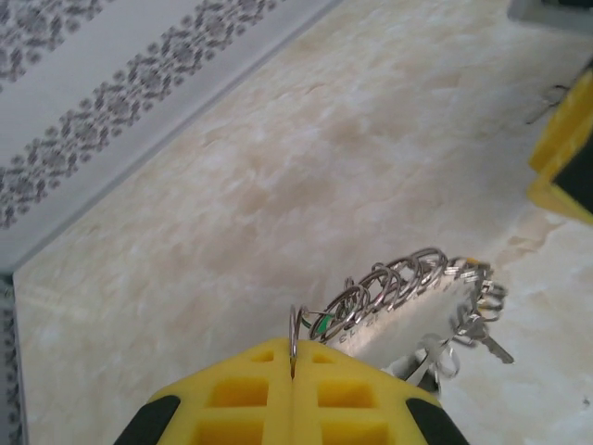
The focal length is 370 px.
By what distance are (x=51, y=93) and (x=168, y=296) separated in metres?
0.310

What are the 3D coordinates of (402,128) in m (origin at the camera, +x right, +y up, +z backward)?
(0.122, 0.106, -0.395)

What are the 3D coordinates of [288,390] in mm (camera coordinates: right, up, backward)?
(0, -30, -67)

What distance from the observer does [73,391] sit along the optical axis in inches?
15.69

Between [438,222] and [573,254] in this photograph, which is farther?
[438,222]

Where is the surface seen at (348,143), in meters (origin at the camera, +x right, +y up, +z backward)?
(0.067, 0.093, -0.415)

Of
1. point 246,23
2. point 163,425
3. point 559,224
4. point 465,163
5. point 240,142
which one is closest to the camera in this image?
point 163,425

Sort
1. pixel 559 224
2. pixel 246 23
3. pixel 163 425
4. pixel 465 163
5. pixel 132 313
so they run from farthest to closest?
pixel 246 23 → pixel 132 313 → pixel 465 163 → pixel 559 224 → pixel 163 425

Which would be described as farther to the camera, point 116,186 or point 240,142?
point 116,186

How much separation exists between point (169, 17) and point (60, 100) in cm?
18.2

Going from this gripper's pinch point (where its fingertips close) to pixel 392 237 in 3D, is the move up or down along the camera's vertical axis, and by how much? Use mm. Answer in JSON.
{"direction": "up", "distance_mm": 23}

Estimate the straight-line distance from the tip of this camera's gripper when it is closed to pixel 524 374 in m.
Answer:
0.240

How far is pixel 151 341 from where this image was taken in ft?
1.280

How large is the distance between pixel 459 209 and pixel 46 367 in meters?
0.491

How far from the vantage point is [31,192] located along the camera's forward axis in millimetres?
529

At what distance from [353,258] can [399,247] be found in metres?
0.044

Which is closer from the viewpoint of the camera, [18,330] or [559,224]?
[559,224]

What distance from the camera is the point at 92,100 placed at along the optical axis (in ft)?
1.633

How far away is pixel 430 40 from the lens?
44.2cm

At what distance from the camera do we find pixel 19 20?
1.347 ft

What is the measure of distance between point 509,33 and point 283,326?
15.79 inches

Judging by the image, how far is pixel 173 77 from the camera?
535 mm

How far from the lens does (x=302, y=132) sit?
1.479 feet

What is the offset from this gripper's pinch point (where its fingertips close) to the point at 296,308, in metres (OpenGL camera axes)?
(0.005, -0.043, -0.250)

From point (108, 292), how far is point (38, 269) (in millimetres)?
164

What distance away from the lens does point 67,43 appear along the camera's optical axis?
44.5 cm

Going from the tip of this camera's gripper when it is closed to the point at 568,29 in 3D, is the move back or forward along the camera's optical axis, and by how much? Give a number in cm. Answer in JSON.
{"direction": "forward", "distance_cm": 6.3}
